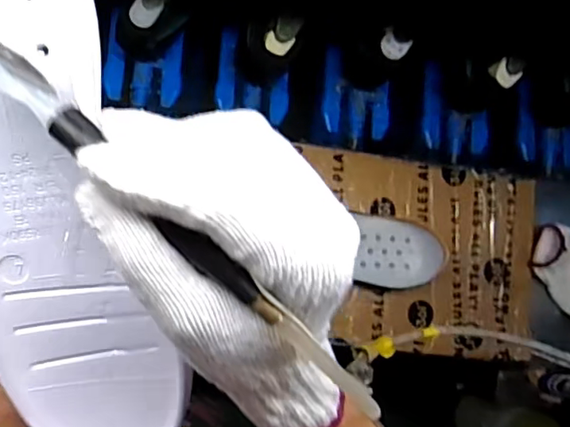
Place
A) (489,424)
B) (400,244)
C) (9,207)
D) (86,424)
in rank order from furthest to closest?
(489,424) → (400,244) → (86,424) → (9,207)

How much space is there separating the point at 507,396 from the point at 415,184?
1.003 ft

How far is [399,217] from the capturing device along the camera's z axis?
0.706 metres

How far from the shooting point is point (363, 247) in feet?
2.247

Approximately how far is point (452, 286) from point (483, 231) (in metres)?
0.076

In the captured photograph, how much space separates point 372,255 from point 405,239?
0.134ft

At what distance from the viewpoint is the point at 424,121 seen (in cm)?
78.5

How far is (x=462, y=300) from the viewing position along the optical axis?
0.727 metres

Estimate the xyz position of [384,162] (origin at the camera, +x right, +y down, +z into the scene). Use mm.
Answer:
(112, -60, 711)

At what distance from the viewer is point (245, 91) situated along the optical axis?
709 mm

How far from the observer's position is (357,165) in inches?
27.63

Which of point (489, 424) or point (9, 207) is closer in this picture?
point (9, 207)

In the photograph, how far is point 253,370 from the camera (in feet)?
0.730

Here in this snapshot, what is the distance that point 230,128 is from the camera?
0.222 metres

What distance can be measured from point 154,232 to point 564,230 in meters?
0.653

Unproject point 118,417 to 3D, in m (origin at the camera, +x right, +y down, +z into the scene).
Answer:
(-0.089, 0.109, 0.290)

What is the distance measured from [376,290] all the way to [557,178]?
14.67 inches

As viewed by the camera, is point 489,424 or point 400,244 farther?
point 489,424

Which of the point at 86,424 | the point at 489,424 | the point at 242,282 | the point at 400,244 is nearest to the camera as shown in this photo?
the point at 242,282

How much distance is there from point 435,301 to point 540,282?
0.128 metres

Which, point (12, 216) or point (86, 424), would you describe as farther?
point (86, 424)

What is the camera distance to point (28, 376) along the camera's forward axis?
10.94 inches

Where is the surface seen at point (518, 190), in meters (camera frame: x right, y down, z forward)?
(0.274, -0.027, 0.754)
